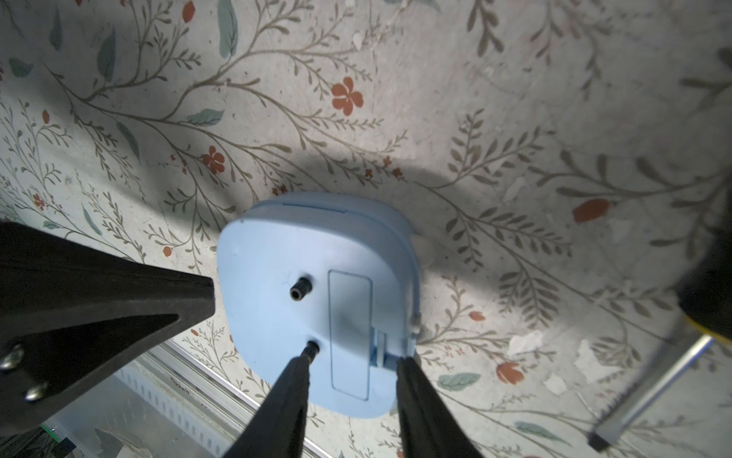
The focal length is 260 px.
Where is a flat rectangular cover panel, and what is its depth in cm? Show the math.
Location: (350, 333)
Edge pixels: (330, 335), (371, 335)
Apparent size = 371 − 330 = 41 px
Actual size ≈ 1.8 cm
Depth = focal length × actual size / apparent size = 260 × 1.8 / 41 = 11.4 cm
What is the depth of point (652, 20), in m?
0.076
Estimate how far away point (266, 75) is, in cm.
12.5
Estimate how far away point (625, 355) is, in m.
0.108
